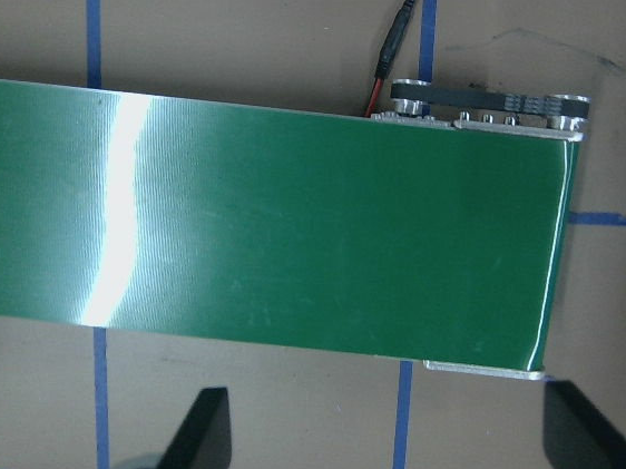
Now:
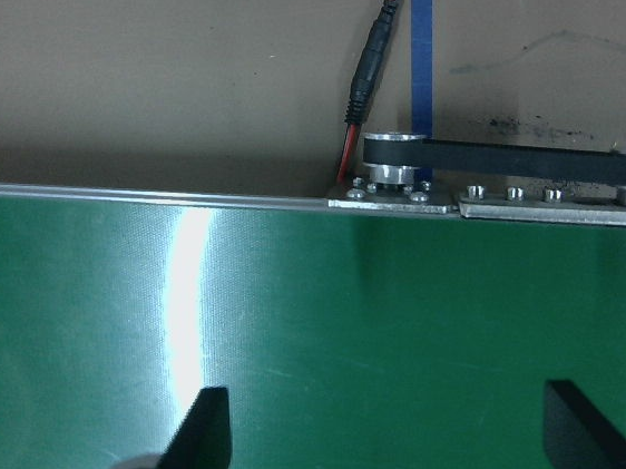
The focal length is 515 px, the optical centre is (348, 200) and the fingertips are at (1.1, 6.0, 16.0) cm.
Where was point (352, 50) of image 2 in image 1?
[381, 28]
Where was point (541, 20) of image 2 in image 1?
[505, 20]
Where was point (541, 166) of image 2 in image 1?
[504, 103]
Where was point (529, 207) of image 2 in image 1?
[497, 124]
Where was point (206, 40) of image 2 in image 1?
[280, 13]
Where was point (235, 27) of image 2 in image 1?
[302, 6]
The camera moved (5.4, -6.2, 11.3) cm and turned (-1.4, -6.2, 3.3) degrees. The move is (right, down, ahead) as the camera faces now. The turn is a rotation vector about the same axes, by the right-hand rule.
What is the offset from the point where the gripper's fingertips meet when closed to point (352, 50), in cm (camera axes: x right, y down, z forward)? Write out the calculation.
Match in image 1: (381, 28)
Lens distortion: small
Without the rotation = (381, 28) rotated by (1.4, 6.2, -3.3) degrees = (427, 8)
Parallax in x = 427 - 352 = 75 px
Pixels from centre = 427 - 348 = 79 px
Depth = (focal length * move right - pixels from centre * move ahead) / parallax = (515 * 5.4 - 79 * 11.3) / 75 = (2781 - 892.7) / 75 = 1888.3 / 75 = 25.2 cm
Right of the camera = (x - centre x) * depth / focal length = (352 - 348) * 25.2 / 515 = 0.2 cm
Down from the camera = (y - centre y) * depth / focal length = (50 - 200) * 25.2 / 515 = -7.3 cm
Offset = (right, down, depth) - fingertips = (0.2, -7.3, 25.2) - (1.1, 6.0, 16.0) = (-0.9, -13.3, 9.2) cm
Between the fingers? no
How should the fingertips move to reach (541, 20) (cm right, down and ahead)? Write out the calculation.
Match in image 1: (505, 20)
Lens distortion: small
Without the rotation = (505, 20) rotated by (1.4, 6.2, -3.3) degrees = (558, -13)
Parallax in y = -13 - 20 = -33 px
Pixels from centre = -13 - 200 = -213 px
Depth = (focal length * move down - pixels from centre * move ahead) / parallax = (515 * (-6.2) - (-213) * 11.3) / (-33) = (-3193 - (-2406.9)) / (-33) = -786.1 / (-33) = 23.8 cm
Right of the camera = (x - centre x) * depth / focal length = (541 - 348) * 23.8 / 515 = 8.9 cm
Down from the camera = (y - centre y) * depth / focal length = (20 - 200) * 23.8 / 515 = -8.3 cm
Offset = (right, down, depth) - fingertips = (8.9, -8.3, 23.8) - (1.1, 6.0, 16.0) = (7.8, -14.3, 7.8) cm
Between the fingers? no
